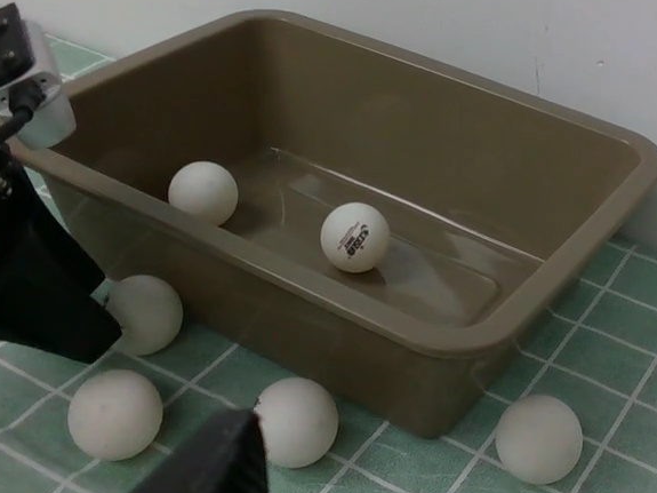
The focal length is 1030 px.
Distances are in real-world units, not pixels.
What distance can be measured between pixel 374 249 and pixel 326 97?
0.442ft

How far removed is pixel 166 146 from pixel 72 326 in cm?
20.9

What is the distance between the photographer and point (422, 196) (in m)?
0.687

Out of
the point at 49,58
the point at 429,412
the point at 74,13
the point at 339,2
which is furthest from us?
the point at 74,13

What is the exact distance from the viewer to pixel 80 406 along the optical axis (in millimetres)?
492

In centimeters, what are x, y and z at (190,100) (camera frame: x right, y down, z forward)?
(-8.8, -9.4, 68.0)

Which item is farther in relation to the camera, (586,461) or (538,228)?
(538,228)

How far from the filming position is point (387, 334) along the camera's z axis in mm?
447

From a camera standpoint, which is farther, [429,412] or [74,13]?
[74,13]

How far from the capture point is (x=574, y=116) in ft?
1.983

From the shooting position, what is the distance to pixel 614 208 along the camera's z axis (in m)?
0.527

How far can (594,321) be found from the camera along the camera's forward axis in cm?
60.1

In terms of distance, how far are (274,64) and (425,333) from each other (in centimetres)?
32.5

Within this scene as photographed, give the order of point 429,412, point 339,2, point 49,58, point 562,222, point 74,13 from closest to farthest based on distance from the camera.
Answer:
1. point 49,58
2. point 429,412
3. point 562,222
4. point 339,2
5. point 74,13

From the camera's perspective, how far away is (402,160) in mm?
686

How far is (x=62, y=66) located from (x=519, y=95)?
408 millimetres

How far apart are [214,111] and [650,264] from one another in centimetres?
30.5

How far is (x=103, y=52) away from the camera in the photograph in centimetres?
88.4

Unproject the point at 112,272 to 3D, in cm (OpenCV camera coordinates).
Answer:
(-12.2, 1.5, 61.1)

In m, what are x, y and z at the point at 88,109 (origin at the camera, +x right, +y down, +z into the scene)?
(-0.137, -0.079, 0.617)

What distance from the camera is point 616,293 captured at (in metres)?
0.625

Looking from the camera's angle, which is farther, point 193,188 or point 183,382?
point 193,188

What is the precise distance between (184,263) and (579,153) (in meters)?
0.238
